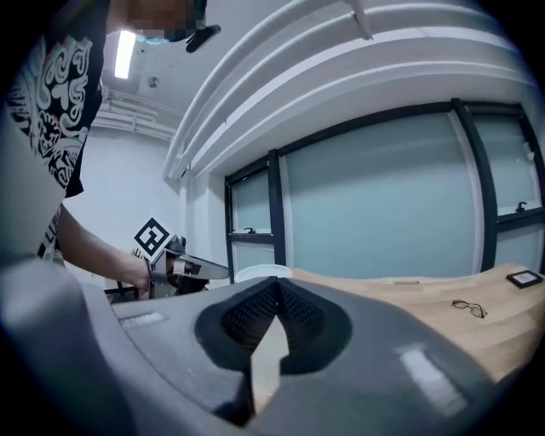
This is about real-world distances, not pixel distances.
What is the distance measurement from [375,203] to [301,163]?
72.3cm

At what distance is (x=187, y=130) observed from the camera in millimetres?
1006

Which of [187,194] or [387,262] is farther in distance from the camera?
[187,194]

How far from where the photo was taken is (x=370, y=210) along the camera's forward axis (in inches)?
31.19

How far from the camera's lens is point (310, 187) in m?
1.091

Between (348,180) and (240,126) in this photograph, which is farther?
(240,126)

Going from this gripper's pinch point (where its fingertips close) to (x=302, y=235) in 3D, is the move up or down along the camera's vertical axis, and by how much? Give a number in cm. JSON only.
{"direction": "down", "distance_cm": 13.5}

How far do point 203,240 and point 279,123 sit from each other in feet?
5.718

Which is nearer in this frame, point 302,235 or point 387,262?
point 387,262

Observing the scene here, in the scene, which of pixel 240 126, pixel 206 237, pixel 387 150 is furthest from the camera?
pixel 206 237

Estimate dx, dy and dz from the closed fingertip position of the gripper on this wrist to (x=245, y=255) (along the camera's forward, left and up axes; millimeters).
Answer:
(1532, 374, -495)

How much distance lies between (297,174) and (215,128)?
0.927 meters

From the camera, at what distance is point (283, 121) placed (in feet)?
2.772

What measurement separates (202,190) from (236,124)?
3.727 feet

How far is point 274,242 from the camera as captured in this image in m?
1.205

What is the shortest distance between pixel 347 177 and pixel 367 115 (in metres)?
0.524

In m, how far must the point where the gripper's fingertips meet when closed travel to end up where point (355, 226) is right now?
0.962

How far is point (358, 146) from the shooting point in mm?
826

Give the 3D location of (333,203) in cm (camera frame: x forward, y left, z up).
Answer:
(96.4, -46.5, 9.0)

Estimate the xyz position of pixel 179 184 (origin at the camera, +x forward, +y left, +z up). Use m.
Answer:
(2.139, 1.849, 0.587)

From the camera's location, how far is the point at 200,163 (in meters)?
1.724

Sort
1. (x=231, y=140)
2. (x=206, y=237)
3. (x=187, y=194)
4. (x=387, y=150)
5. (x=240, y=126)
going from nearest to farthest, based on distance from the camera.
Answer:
(x=387, y=150), (x=240, y=126), (x=231, y=140), (x=206, y=237), (x=187, y=194)

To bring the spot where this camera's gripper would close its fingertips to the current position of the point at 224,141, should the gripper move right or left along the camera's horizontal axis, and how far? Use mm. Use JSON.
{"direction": "left", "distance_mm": 572}

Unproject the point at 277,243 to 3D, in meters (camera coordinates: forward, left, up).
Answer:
(1.192, -0.025, -0.269)

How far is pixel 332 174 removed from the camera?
967 millimetres

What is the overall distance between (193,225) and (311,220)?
1985 millimetres

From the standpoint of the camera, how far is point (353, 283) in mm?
516
